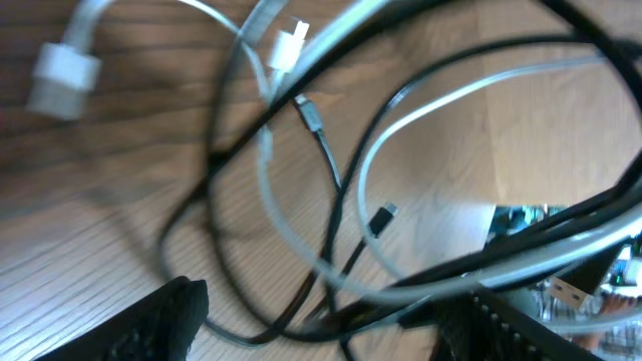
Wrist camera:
Operator: Is the white plug located at (61, 74) sitting left or right of the fingertips? Reply in plain English.
Robot: Going by the photo, left.
Operator: Does pointing the jaws straight at the white plug located at (61, 74) require an upward or a downward shift in the gripper camera image? Reply in plain English.
Robot: Up, in the camera frame.
Operator: distance from camera to the white plug located at (61, 74)? Reply in plain English.
Robot: Its depth is about 12.4 centimetres.
